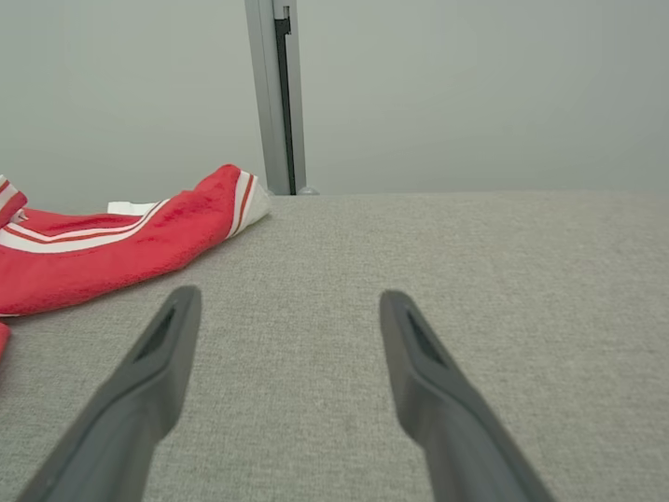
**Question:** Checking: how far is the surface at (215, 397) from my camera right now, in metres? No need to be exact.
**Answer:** Roughly 0.21 m.

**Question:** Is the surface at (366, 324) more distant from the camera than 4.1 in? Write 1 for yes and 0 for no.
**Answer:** 1

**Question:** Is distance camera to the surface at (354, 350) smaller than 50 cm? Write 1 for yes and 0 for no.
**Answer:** 1

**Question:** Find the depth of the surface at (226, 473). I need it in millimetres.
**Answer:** Approximately 181 mm.

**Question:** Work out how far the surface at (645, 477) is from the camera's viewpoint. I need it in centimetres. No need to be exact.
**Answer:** Maybe 18 cm.

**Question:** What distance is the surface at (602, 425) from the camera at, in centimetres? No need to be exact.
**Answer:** Maybe 20 cm.

